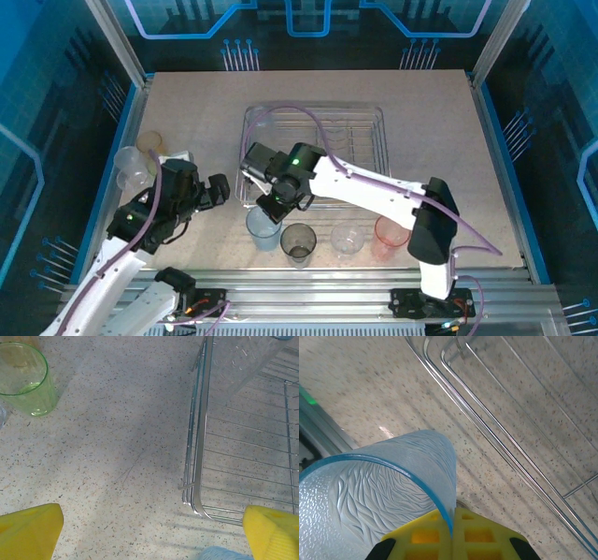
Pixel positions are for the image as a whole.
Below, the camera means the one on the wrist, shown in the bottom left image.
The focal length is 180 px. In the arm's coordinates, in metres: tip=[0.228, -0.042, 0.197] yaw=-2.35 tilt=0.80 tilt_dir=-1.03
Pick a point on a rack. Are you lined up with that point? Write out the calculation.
Rack: at (201, 452)
Where the gripper would land if it went straight down: (121, 506)
Offset right in the image ~ 0.071 m
Offset up in the image ~ 0.058 m
Image right, in the arm's axes = (cos(yaw), sin(yaw)) = (cos(-2.35), sin(-2.35)) = (-0.703, -0.711)
Image up, in the arm's axes = (-sin(yaw), cos(yaw)) = (0.711, -0.703)
Move = offset right * image right + offset up * image up = 0.071 * (-0.703, -0.711) + 0.058 * (0.711, -0.703) = (-0.009, -0.091) m
Target = tip + move = (0.228, -0.042) + (-0.009, -0.091) = (0.219, -0.133) m
Length of the move = sqrt((-0.009)**2 + (-0.091)**2) = 0.091 m
Lined up (within 0.02 m)? 0.091 >= 0.02, so no
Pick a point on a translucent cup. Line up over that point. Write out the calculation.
Translucent cup: at (238, 364)
Where the gripper would land if it went straight down: (121, 506)
Offset right in the image ~ 0.141 m
Offset up in the image ~ 0.189 m
Image right, in the arm's axes = (cos(yaw), sin(yaw)) = (cos(-2.35), sin(-2.35)) = (-0.703, -0.711)
Image up, in the arm's axes = (-sin(yaw), cos(yaw)) = (0.711, -0.703)
Move = offset right * image right + offset up * image up = 0.141 * (-0.703, -0.711) + 0.189 * (0.711, -0.703) = (0.035, -0.233) m
Target = tip + move = (0.228, -0.042) + (0.035, -0.233) = (0.263, -0.275) m
Length of the move = sqrt(0.035**2 + (-0.233)**2) = 0.236 m
Lined up before moving (within 0.02 m)? 0.236 >= 0.02, so no
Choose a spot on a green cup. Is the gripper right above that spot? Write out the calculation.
Green cup: at (26, 378)
Where the gripper would land if it went straight down: (121, 506)
Offset right in the image ~ -0.154 m
Offset up in the image ~ 0.183 m
Image right, in the arm's axes = (cos(yaw), sin(yaw)) = (cos(-2.35), sin(-2.35)) = (-0.703, -0.711)
Image up, in the arm's axes = (-sin(yaw), cos(yaw)) = (0.711, -0.703)
Move = offset right * image right + offset up * image up = -0.154 * (-0.703, -0.711) + 0.183 * (0.711, -0.703) = (0.238, -0.019) m
Target = tip + move = (0.228, -0.042) + (0.238, -0.019) = (0.466, -0.061) m
Length of the move = sqrt(0.238**2 + (-0.019)**2) = 0.239 m
Lined up (within 0.02 m)? 0.239 >= 0.02, so no
